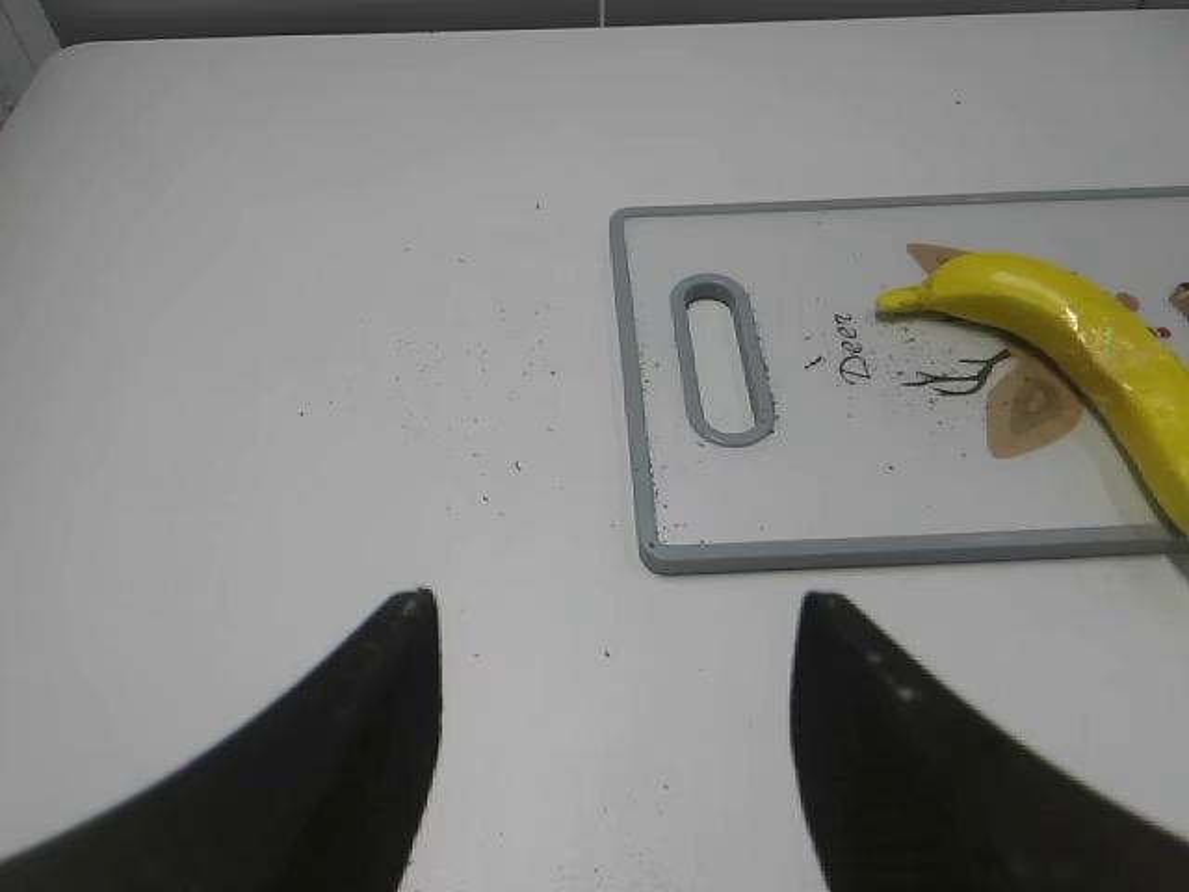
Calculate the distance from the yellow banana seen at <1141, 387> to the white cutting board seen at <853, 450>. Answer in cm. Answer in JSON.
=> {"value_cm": 12.2}
